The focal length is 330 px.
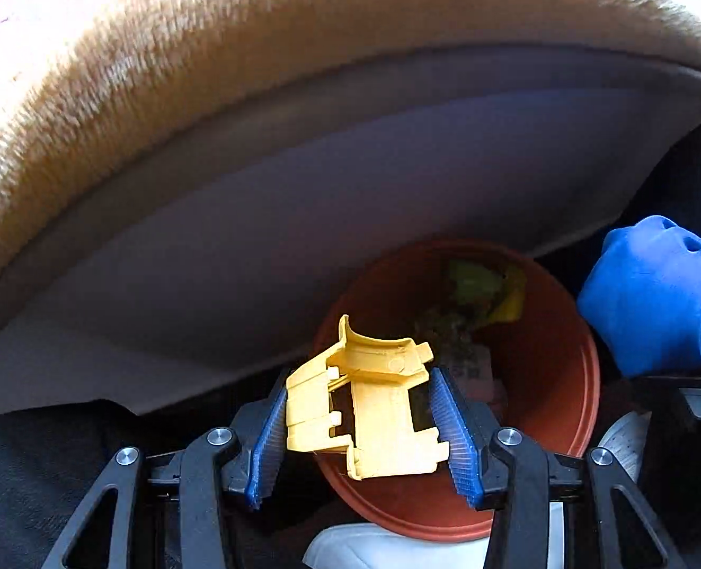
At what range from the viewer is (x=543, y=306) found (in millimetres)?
252

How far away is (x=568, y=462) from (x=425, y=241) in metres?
0.203

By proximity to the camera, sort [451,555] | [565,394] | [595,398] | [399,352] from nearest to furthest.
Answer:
1. [399,352]
2. [451,555]
3. [595,398]
4. [565,394]

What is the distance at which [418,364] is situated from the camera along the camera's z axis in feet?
0.345

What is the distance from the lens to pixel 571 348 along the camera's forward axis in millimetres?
228

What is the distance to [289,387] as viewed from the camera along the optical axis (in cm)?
9.7

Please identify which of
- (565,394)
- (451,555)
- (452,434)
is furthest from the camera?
(565,394)

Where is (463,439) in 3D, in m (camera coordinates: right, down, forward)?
(0.029, 0.040, 0.075)

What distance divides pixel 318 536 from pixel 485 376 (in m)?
0.230

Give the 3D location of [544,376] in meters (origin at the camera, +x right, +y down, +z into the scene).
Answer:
(0.192, 0.090, 0.273)

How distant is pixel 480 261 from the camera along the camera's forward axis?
0.266 m

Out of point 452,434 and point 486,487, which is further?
point 452,434

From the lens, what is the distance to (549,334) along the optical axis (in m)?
0.258

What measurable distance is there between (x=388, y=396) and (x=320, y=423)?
3.0 cm

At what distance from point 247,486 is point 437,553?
0.206m

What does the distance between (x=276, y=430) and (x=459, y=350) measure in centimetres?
27.9

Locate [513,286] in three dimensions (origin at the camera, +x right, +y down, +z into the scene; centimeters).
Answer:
(14.2, 0.0, 26.0)

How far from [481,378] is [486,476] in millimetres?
278

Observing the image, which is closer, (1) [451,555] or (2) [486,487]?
(2) [486,487]

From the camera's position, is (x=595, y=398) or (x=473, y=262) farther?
(x=473, y=262)

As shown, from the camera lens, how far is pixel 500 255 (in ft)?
0.827

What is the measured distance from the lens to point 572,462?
0.204ft

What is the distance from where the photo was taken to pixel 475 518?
184mm
